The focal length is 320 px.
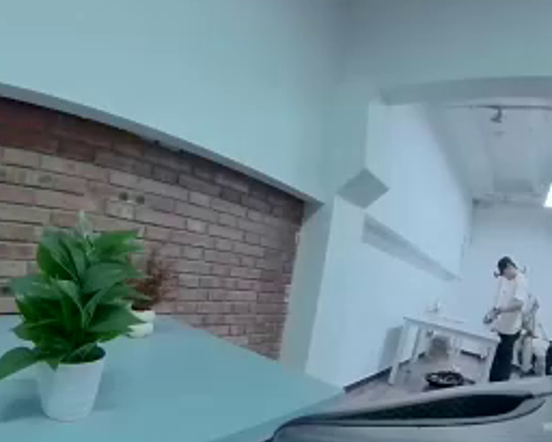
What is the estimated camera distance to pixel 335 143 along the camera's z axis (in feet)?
6.328

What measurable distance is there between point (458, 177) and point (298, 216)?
155.66 inches

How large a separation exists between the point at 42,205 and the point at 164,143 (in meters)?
0.524

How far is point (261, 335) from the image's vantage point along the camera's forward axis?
5.647ft

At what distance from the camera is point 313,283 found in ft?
6.055

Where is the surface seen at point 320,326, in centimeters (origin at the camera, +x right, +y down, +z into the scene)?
(26.8, 58.3, 182.2)

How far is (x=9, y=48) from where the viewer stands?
0.677 metres

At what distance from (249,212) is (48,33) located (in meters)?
1.089

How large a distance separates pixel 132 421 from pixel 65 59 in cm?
95.8

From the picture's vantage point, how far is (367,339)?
9.560 ft

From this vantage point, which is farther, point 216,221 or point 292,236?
point 292,236

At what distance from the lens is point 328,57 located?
1.953 m

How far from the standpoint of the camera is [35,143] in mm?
838

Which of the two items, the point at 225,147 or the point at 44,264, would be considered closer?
the point at 44,264

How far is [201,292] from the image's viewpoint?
4.476 ft

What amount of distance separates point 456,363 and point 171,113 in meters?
5.655

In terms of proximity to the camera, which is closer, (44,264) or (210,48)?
(44,264)

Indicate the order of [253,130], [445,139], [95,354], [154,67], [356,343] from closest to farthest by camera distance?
[95,354], [154,67], [253,130], [356,343], [445,139]

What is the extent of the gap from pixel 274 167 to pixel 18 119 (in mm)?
1044

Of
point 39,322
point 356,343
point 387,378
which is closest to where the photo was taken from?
point 39,322

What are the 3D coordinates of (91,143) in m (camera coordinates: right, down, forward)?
(-0.580, -0.287, 0.988)

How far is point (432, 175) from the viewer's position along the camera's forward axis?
372.5cm

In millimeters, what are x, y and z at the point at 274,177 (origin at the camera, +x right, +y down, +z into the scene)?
(-3, -196, 1554)
